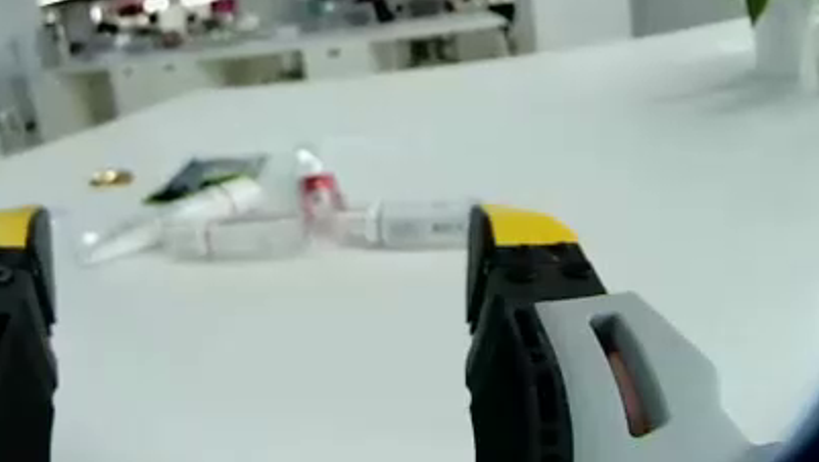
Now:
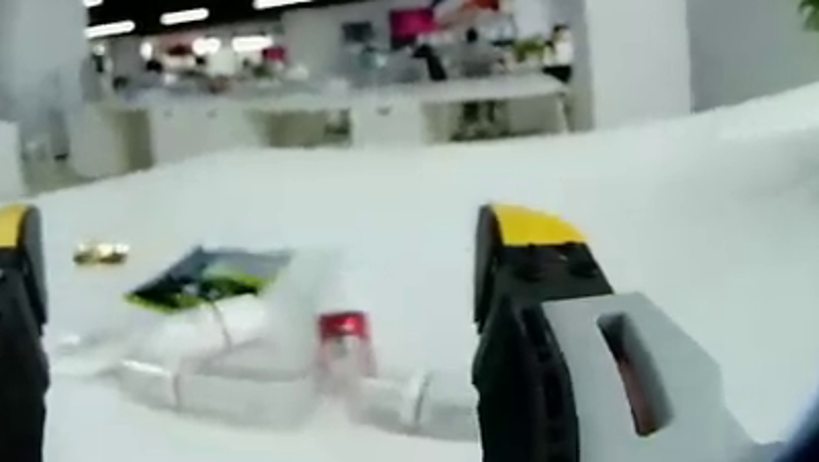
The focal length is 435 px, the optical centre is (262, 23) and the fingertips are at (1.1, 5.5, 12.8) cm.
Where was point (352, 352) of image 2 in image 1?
[326, 198]
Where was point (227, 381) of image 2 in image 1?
[245, 226]
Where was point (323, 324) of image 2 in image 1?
[303, 185]
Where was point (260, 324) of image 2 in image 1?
[256, 196]
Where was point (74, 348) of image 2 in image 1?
[115, 234]
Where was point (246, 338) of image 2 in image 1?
[246, 207]
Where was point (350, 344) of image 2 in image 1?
[323, 194]
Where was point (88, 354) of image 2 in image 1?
[129, 234]
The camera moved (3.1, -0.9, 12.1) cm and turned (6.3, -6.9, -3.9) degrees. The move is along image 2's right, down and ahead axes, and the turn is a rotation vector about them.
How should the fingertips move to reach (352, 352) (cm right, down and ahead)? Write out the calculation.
Match in image 1: (326, 198)
Lens distortion: too large to triangulate
Estimated depth: about 21.2 cm
Right of the camera: about 5.7 cm
Down from the camera: about 20.9 cm
Offset = (right, down, depth) - fingertips = (5.7, 20.9, 21.2) - (1.1, 5.5, 12.8) = (4.6, 15.4, 8.4) cm
Would closing now pinch that exact spot? no
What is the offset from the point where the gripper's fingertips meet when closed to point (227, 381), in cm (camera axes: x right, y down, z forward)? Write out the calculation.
Match in image 1: (245, 226)
Lens distortion: too large to triangulate
Estimated depth: about 19.2 cm
Right of the camera: about -2.0 cm
Down from the camera: about 21.2 cm
Offset = (right, down, depth) - fingertips = (-2.0, 21.2, 19.2) - (1.1, 5.5, 12.8) = (-3.1, 15.7, 6.4) cm
Would closing now pinch that exact spot? no
